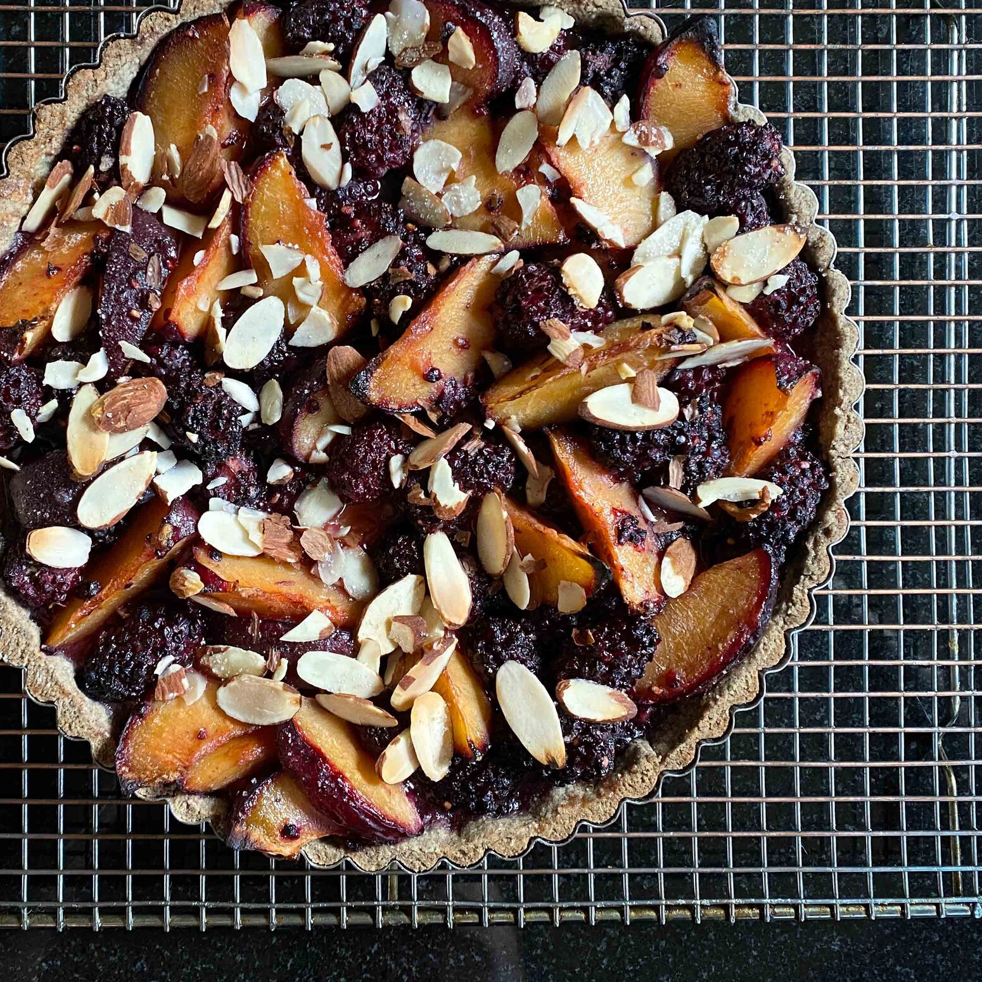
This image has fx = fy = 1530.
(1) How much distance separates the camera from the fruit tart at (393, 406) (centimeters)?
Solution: 38.3 centimeters
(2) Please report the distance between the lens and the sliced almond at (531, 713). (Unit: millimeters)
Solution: 391 millimeters
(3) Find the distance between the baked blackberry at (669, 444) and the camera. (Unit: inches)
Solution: 15.0 inches
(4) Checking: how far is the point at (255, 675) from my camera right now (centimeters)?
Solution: 39.2 centimeters
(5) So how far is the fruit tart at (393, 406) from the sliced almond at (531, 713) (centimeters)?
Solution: 8.7 centimeters
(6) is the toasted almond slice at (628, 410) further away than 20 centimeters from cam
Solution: yes
